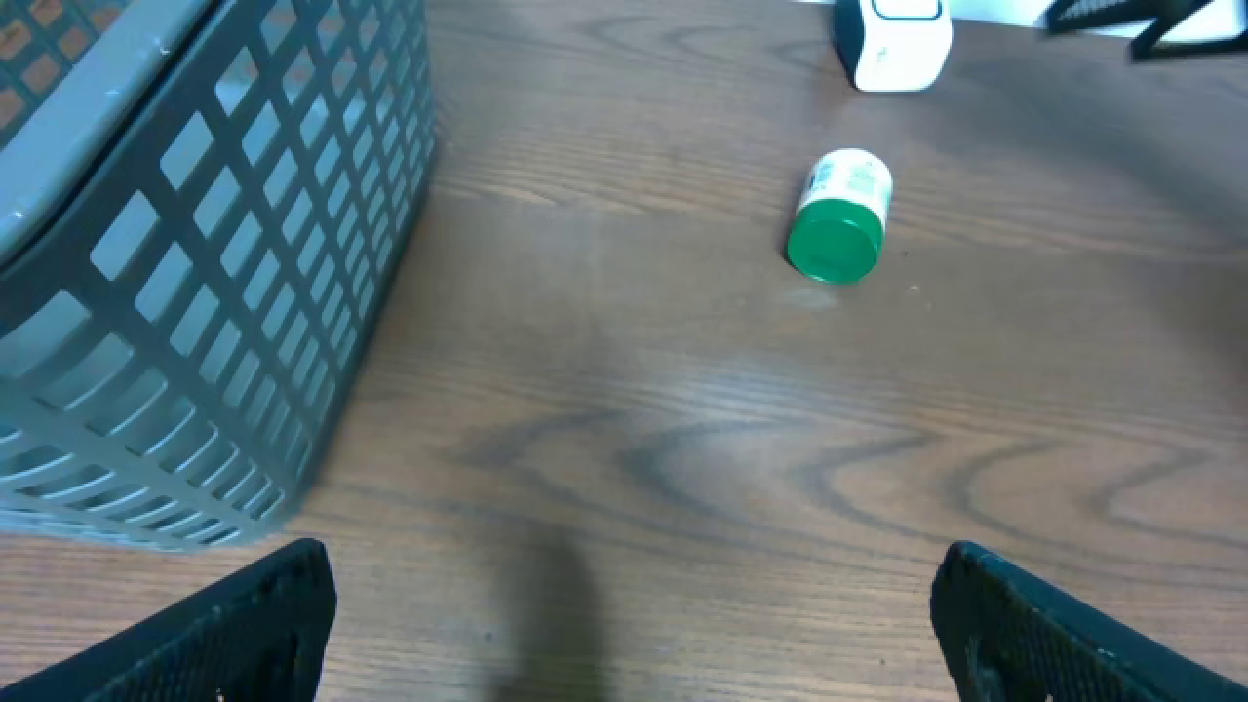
Prompt: camera to the bottle @ (843,207) distance pls
Response: 45.0 centimetres

Prompt: I'm curious how wide the bottle @ (843,207) is.
Response: 6.0 centimetres

Prompt: Actual length of the bottle @ (843,207), please.
Response: 10.2 centimetres

